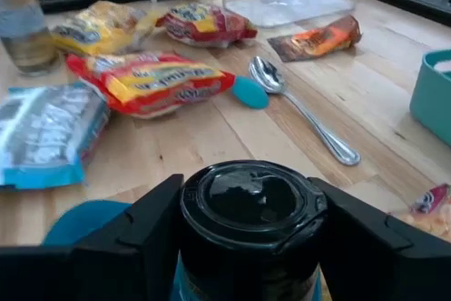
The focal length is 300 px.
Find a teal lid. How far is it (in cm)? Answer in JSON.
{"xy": [251, 92], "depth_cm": 33.2}
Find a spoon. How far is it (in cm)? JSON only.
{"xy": [300, 110], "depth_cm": 32.1}
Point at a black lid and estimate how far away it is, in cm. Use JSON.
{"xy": [251, 200], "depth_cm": 8.6}
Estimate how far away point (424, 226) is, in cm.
16.8
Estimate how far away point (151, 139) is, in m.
0.291
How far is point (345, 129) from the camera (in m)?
0.299
